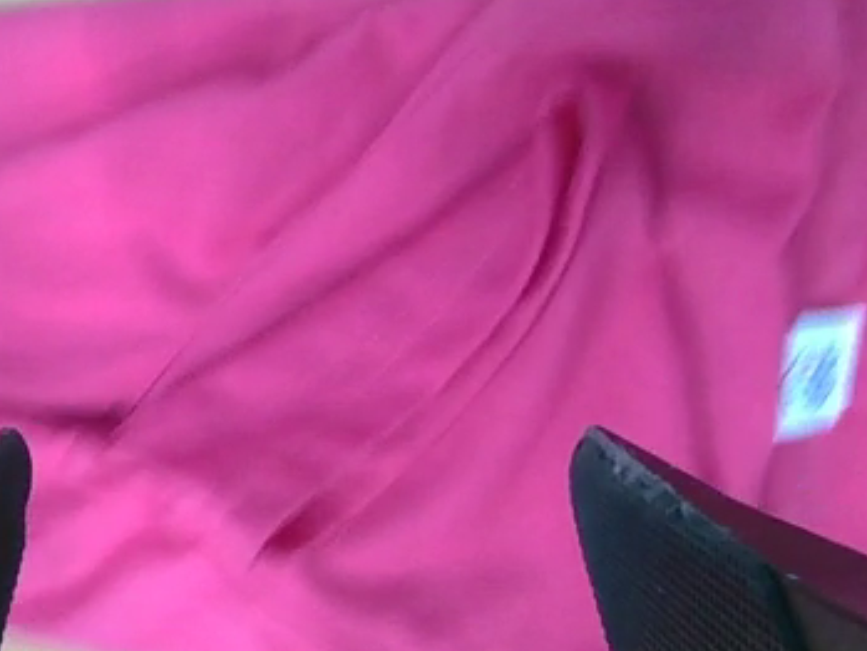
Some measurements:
Q1. Horizontally, is the small white label on the left of the gripper?
A1. No.

Q2. Where the pink cloth located at (301, 264) is the reference, is the small white label right or left of it in the photo?
A2. Right.

Q3. Would the fingertips move past the pink cloth located at (301, 264) with the gripper advancing 200 millimetres?
A3. Yes.

